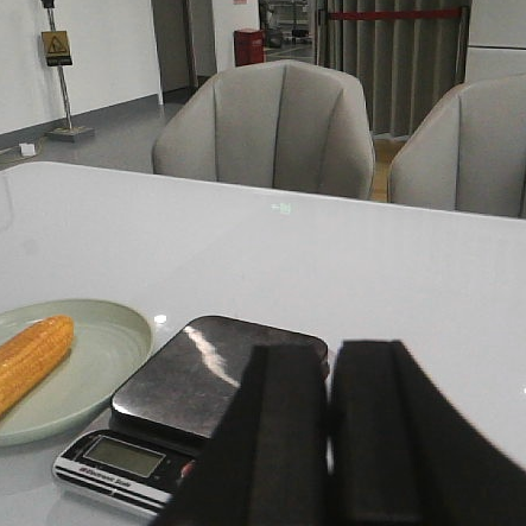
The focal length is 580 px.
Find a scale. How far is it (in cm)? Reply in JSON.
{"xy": [130, 466], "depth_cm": 40.4}
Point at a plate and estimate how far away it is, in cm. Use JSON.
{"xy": [113, 335], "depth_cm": 57.3}
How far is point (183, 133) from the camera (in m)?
1.260
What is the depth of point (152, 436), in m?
0.425
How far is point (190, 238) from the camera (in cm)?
82.3
